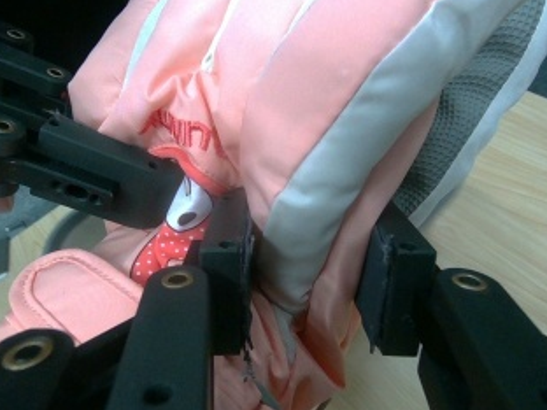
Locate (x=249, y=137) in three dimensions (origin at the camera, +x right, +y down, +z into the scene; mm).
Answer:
(-5, -14, 79)

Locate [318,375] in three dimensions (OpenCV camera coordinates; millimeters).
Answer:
(11, 40, 90)

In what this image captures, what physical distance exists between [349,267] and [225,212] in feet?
0.10

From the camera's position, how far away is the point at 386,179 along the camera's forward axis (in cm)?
8.0

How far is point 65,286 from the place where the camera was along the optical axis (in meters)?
0.09

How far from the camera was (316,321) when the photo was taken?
0.09 metres

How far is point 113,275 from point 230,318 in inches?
1.39

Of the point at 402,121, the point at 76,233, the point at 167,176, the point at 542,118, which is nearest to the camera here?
the point at 402,121

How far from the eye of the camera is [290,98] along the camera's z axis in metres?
0.07

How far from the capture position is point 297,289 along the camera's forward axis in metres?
0.09

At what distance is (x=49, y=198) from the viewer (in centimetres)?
8.8

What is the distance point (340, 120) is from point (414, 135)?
2.0 cm

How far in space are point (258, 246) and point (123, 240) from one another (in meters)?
0.04

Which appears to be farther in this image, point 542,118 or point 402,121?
point 542,118

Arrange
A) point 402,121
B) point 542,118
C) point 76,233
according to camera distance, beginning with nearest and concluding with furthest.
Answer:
point 402,121 < point 76,233 < point 542,118

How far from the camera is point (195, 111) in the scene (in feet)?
0.30

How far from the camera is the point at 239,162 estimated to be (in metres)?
0.09

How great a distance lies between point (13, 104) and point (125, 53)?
48mm

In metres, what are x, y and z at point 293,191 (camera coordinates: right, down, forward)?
(0.004, -0.003, 0.074)

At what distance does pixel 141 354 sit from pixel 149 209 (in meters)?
0.05

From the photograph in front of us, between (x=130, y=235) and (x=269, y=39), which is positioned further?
(x=130, y=235)

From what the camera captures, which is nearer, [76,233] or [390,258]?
[390,258]

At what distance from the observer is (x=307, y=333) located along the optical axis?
0.301ft
